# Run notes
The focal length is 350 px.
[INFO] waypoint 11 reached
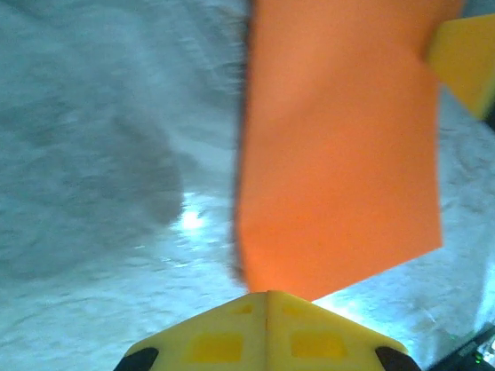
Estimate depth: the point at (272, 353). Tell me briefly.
Its depth is about 61 mm.
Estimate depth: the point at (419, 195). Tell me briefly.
Its depth is about 176 mm.
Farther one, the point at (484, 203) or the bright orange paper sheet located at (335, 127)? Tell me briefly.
The point at (484, 203), I'd say.
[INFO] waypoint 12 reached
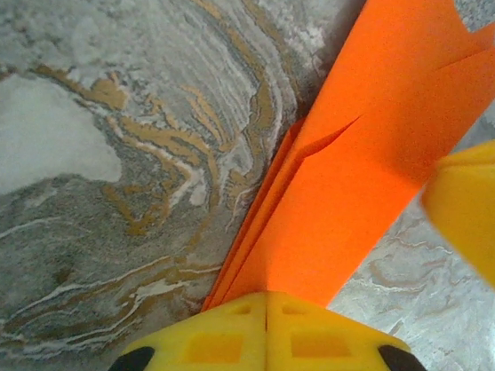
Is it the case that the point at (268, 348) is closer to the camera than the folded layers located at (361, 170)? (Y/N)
Y.
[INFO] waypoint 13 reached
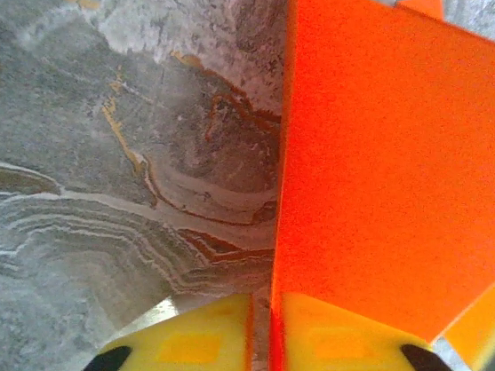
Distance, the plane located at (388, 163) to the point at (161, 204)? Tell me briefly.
Somewhere around 64 mm.
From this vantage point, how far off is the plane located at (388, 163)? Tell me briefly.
It's roughly 99 mm from the lens.
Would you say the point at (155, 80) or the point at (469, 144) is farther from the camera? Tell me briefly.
The point at (469, 144) is farther.
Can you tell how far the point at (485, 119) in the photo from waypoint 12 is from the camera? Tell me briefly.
Around 135 mm.
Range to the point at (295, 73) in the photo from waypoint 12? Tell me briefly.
About 76 mm from the camera.
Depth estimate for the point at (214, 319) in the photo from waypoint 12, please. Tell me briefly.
It's about 74 mm away.
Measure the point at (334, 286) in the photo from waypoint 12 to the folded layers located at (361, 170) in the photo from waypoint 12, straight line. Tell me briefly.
My estimate is 39 mm.
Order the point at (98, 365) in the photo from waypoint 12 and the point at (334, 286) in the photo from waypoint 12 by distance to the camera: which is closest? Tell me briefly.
Pretty sure it's the point at (98, 365) in the photo from waypoint 12.
